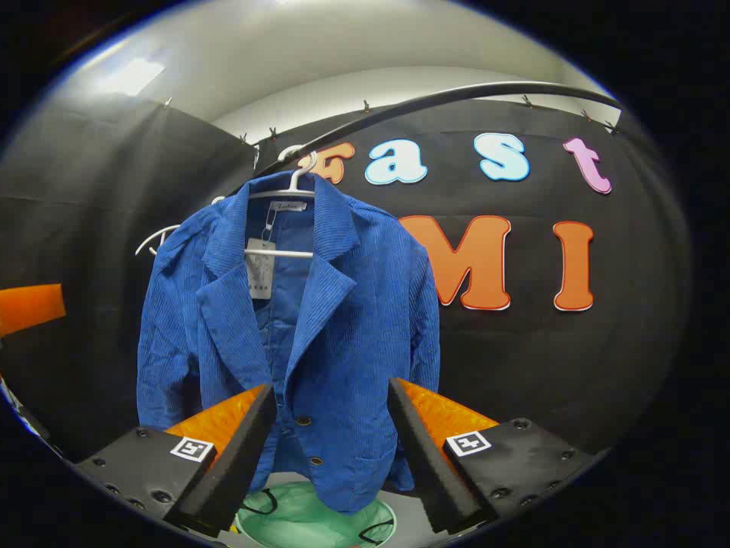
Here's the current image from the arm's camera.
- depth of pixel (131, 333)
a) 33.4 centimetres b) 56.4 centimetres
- b) 56.4 centimetres
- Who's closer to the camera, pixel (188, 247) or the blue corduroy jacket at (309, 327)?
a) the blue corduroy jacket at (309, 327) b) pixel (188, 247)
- a) the blue corduroy jacket at (309, 327)
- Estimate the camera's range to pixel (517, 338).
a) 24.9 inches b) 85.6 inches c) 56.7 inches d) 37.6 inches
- a) 24.9 inches
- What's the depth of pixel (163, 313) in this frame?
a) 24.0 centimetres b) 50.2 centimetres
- a) 24.0 centimetres
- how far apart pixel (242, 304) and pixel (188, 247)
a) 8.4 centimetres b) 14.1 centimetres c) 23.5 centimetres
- b) 14.1 centimetres
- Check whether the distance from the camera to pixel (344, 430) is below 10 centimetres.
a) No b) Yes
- a) No
